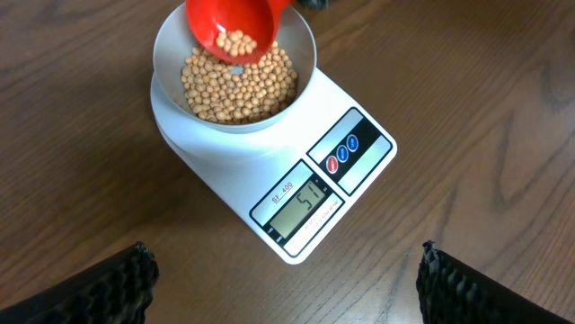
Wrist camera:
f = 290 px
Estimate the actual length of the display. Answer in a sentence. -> I'd guess 0.051 meters.
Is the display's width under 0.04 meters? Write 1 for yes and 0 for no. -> 1
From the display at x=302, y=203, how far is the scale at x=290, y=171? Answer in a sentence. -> I'd say 0.030 meters.
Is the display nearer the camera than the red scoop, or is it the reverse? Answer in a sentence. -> The red scoop is closer.
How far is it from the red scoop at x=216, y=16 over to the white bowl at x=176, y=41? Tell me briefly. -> About 0.045 meters apart.
